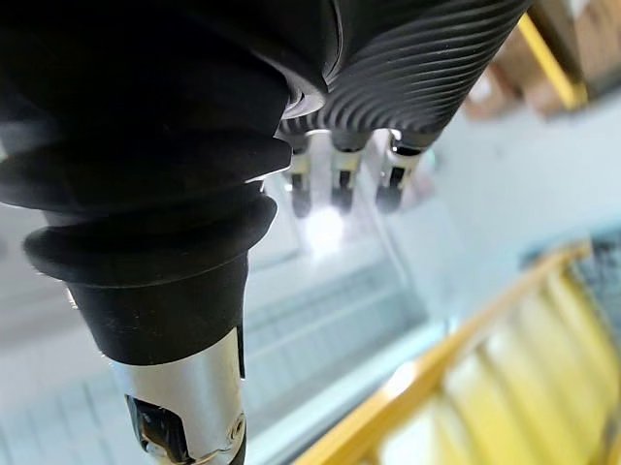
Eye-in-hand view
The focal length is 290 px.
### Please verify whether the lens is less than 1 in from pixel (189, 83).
no

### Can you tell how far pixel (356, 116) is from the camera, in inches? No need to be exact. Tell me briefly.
About 3 in.

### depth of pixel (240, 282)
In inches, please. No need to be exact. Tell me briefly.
Approximately 3 in.

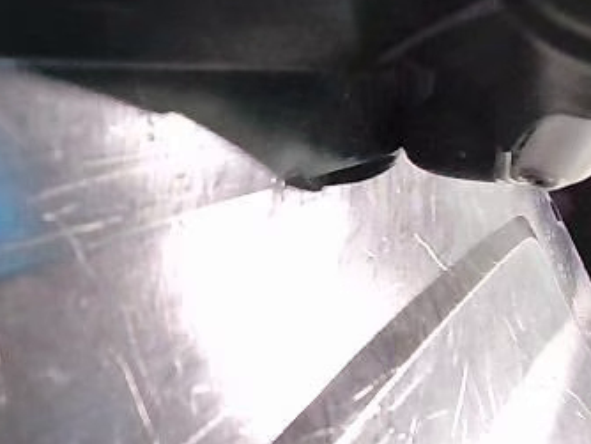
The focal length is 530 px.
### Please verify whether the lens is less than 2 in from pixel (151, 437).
no

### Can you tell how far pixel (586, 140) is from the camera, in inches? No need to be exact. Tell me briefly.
About 3 in.

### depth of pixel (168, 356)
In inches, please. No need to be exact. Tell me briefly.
Approximately 3 in.

